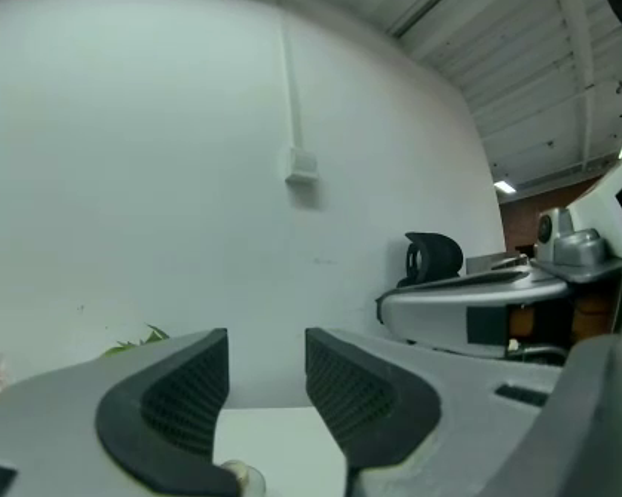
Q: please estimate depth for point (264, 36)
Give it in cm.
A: 61.1 cm
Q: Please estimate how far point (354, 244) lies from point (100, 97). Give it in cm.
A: 82.9 cm
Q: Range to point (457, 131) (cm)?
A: 138.2 cm
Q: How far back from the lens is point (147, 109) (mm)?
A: 402 mm
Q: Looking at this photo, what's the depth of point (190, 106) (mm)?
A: 461 mm
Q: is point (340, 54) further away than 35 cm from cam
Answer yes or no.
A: Yes
